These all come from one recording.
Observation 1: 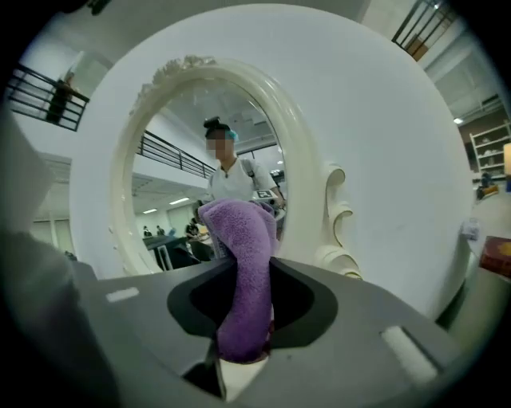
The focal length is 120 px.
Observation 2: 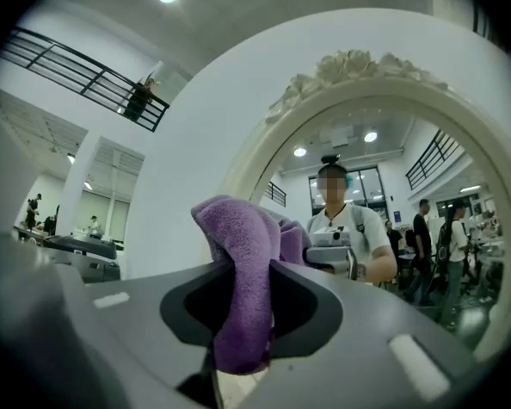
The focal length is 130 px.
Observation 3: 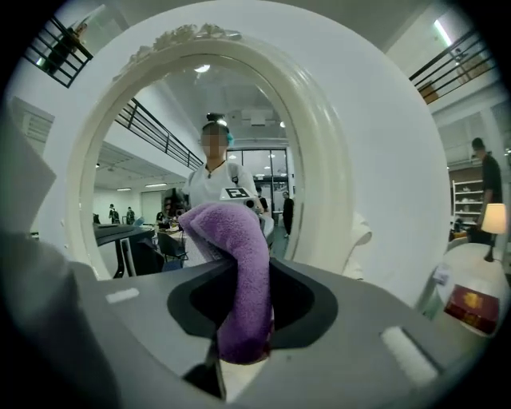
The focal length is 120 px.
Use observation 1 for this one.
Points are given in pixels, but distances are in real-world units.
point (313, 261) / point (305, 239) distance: 3.8 centimetres
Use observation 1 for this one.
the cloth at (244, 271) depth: 9.1 centimetres
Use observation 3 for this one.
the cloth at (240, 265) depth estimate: 9.2 centimetres
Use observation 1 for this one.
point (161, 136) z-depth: 289.7 centimetres
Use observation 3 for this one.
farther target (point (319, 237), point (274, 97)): point (274, 97)
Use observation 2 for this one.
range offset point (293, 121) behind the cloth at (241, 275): 8.6 centimetres
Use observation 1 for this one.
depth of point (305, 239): 17.1 centimetres
